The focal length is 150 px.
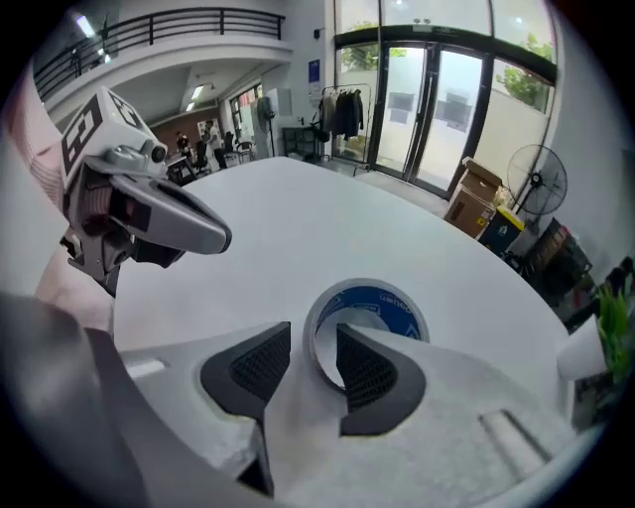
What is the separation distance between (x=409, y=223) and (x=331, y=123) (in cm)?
282.6

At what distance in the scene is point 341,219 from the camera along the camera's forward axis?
0.29 metres

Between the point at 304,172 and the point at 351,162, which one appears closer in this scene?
the point at 304,172

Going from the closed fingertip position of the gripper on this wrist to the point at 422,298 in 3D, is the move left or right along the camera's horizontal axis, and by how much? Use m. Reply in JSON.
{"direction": "right", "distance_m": 0.155}

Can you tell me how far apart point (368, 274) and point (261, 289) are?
149 mm

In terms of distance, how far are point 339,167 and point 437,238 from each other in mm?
2930

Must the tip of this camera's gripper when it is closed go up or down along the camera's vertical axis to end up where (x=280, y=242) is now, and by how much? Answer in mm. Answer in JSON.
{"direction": "up", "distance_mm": 67}

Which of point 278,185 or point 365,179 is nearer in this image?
point 278,185

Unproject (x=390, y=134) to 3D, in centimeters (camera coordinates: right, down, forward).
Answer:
(130.5, -199.3, 203.1)

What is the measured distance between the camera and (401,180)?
7.662 feet

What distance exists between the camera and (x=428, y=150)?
1.76 meters

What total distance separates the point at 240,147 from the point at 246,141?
260 mm

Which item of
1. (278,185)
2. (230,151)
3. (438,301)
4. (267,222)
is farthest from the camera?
(230,151)

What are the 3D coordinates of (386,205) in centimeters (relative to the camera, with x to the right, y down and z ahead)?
(17.0, -10.6, 32.7)

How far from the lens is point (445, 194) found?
6.225 ft

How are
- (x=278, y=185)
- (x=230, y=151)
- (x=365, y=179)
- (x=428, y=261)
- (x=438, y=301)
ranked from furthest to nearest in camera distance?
1. (x=230, y=151)
2. (x=365, y=179)
3. (x=278, y=185)
4. (x=428, y=261)
5. (x=438, y=301)

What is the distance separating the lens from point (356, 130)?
1.98 meters

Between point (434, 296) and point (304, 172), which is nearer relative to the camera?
point (434, 296)

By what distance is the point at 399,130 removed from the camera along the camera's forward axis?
6.187 ft

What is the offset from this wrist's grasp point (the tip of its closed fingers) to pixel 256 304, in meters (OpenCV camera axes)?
(-0.065, 0.014, 0.069)

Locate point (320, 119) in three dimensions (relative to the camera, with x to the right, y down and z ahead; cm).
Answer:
(12.6, -244.9, 227.9)

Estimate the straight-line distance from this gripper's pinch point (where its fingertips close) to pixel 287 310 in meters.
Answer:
0.07

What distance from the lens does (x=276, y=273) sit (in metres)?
0.21

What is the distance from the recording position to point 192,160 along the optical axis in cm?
318.3

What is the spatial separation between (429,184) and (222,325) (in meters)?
3.02

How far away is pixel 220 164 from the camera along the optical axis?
10.652 feet

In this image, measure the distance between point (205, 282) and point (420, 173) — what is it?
3.01 m
